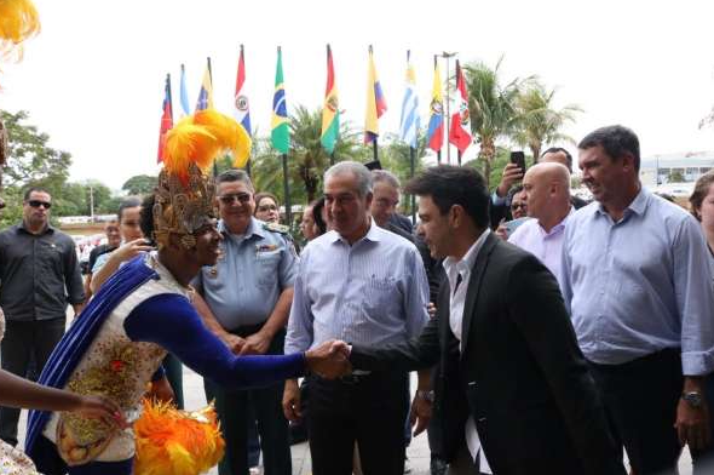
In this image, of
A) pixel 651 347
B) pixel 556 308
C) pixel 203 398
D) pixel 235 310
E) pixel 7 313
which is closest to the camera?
pixel 556 308

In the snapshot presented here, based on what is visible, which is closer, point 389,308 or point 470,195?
point 470,195

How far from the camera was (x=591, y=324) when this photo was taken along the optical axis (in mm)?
3529

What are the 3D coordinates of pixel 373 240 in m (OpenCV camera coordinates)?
(0.08, 0.02, 3.72)

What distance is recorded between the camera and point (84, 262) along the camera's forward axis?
18554 mm

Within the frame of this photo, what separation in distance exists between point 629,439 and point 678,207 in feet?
3.61

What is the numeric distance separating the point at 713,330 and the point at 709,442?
580 millimetres

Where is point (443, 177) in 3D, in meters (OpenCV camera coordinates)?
(0.34, -0.24, 2.90)

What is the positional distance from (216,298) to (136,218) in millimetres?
1636

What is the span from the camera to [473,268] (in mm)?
2768

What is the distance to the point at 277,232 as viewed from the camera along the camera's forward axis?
4.57 meters

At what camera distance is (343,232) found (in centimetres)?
373

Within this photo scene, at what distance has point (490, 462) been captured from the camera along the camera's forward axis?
2.62 m

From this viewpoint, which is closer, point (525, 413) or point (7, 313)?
point (525, 413)

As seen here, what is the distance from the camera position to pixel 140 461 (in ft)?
9.19

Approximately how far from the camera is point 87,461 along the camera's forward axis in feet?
8.63

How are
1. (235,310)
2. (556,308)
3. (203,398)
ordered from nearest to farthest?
(556,308) < (235,310) < (203,398)

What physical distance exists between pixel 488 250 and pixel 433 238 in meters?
0.25

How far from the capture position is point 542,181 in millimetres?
4403

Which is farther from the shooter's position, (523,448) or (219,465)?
(219,465)

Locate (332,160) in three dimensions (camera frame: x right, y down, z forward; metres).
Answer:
(-0.93, -2.87, 27.36)

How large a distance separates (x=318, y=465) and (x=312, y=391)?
354 millimetres

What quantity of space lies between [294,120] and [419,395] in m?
29.0
